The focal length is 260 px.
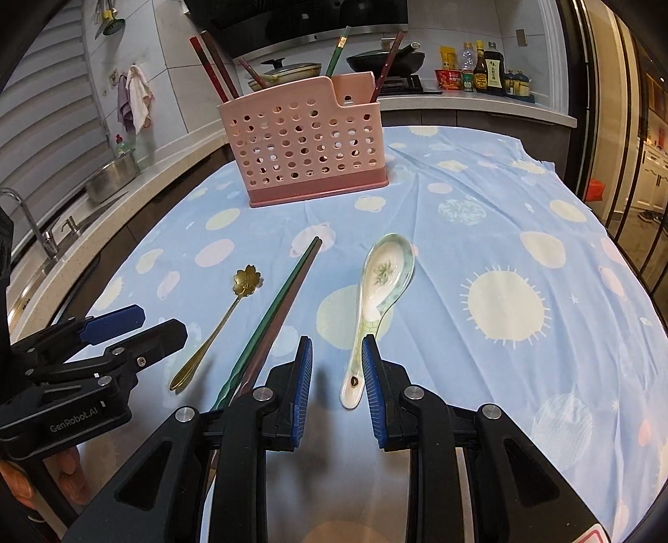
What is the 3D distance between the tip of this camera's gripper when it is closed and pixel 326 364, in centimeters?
2.2

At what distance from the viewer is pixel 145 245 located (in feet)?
1.063

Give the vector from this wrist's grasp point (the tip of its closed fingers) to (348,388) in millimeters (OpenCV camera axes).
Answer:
(6, 22, 3)

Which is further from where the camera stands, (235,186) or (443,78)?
(443,78)

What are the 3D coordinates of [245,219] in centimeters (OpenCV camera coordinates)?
(-10.9, -7.4, 29.6)

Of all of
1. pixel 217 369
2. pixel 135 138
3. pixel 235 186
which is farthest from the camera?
pixel 135 138

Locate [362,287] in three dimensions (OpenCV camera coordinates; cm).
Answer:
(1.8, 0.4, 17.1)

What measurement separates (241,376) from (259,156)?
0.800 ft

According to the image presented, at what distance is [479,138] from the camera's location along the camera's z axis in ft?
1.314

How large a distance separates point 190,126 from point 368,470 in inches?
42.83

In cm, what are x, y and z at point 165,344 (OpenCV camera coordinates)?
(-9.4, 3.5, 11.8)

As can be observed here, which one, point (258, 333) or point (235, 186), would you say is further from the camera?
point (235, 186)

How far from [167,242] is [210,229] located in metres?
0.076

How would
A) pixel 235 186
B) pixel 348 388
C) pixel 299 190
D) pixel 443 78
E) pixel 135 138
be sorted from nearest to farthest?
pixel 348 388 → pixel 299 190 → pixel 235 186 → pixel 135 138 → pixel 443 78

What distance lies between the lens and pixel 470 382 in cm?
11.9

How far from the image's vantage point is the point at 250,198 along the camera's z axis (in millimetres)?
318

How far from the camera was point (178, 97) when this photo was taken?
0.638 meters

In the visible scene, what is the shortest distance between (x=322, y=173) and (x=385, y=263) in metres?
0.168

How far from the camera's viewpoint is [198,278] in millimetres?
230

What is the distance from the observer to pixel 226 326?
0.180 m

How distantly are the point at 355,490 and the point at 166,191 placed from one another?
706mm

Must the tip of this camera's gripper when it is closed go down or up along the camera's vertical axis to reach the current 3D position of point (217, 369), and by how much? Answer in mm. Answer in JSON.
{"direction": "down", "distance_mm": 22}

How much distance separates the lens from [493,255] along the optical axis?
7.17 inches

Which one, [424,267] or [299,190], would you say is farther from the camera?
[299,190]

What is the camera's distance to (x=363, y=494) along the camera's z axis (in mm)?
90

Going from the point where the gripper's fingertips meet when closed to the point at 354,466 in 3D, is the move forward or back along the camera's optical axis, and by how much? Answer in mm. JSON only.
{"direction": "back", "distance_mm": 28}
